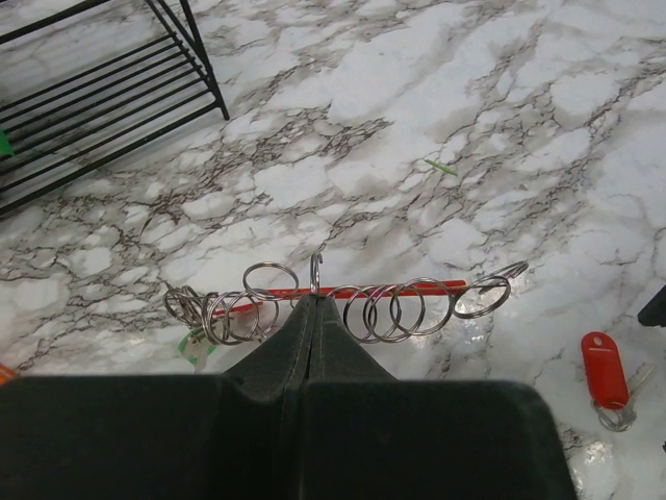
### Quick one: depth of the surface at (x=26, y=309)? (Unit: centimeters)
28.4 centimeters

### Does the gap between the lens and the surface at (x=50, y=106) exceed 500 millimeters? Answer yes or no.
no

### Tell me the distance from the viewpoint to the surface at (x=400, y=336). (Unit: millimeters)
264 millimeters

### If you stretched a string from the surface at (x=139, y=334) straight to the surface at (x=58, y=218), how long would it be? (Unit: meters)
0.123 meters

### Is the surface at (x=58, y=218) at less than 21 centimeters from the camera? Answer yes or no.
no

